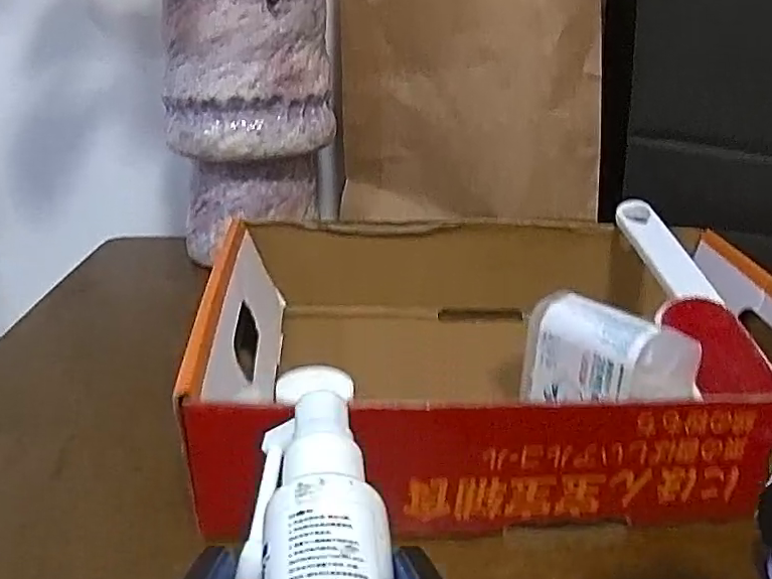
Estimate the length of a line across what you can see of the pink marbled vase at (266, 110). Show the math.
Real span ≈ 12.4 cm
Opposite edges: (165, 116), (331, 107)
Apparent span = sqrt((331 - 165)^2 + (116 - 107)^2) = 166 px
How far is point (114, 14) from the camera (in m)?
0.60
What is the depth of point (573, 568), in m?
0.30
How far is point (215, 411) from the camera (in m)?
0.28
